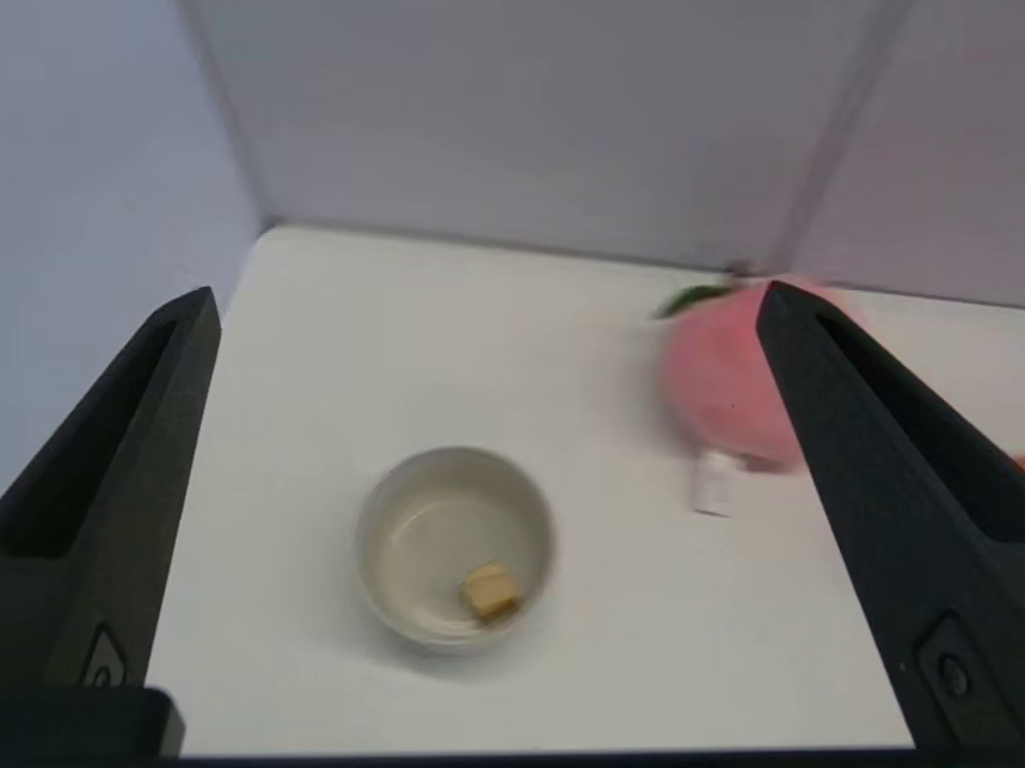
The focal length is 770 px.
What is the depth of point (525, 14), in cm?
43.4
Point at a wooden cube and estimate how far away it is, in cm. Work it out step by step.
Location: (491, 590)
Edge pixels: (477, 567), (503, 619)
Size in the image = √((503 - 477)² + (619 - 567)²) = 58 px
True size ≈ 3.2 cm
Depth = focal length · true size / size in the image = 770 · 3.2 / 58 = 42.5 cm
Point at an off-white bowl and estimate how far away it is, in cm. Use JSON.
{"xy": [392, 512], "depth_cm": 46.8}
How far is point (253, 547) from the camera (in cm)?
49.4
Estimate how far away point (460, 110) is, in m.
0.506
